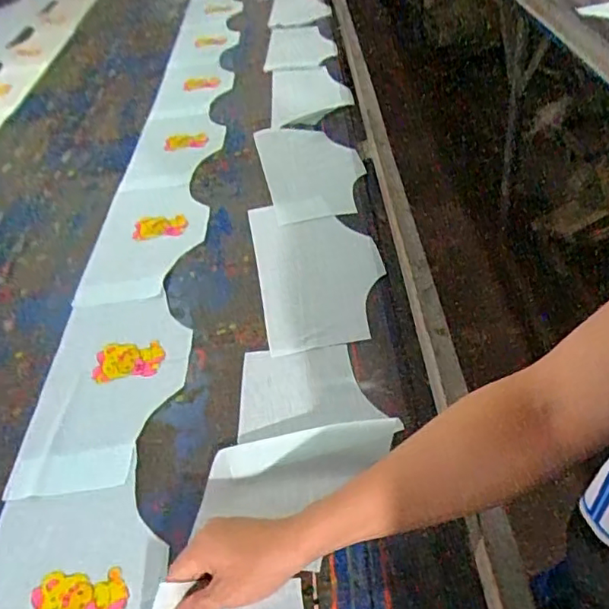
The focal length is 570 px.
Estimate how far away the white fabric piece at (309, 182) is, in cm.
102.3
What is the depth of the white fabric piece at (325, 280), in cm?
82.5
